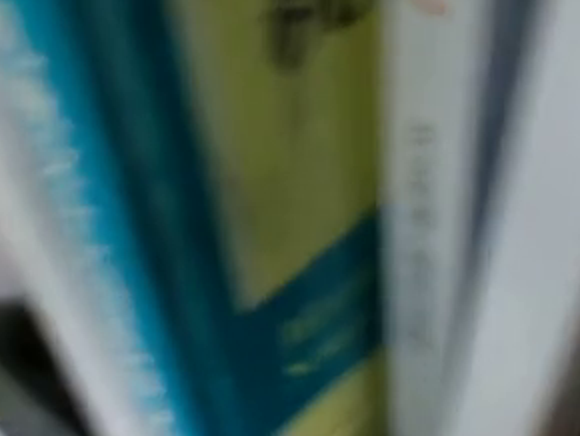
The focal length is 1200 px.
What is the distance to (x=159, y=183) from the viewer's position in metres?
0.171

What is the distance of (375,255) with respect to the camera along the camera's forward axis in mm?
217

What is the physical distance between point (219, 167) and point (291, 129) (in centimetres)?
1.3

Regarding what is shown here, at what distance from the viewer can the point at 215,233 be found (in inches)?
7.32

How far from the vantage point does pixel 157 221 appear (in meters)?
0.176

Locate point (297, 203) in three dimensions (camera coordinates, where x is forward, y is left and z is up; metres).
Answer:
(0.193, -0.001, 0.002)

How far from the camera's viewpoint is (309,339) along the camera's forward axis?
0.727ft

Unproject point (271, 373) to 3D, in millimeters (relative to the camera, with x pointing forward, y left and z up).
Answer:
(221, 3, -29)

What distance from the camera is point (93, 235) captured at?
180 mm

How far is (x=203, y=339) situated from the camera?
202mm

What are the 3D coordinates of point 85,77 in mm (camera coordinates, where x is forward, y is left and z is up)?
(153, 26, 18)

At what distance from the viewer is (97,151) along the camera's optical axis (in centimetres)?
16.3

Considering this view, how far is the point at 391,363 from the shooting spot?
0.239m
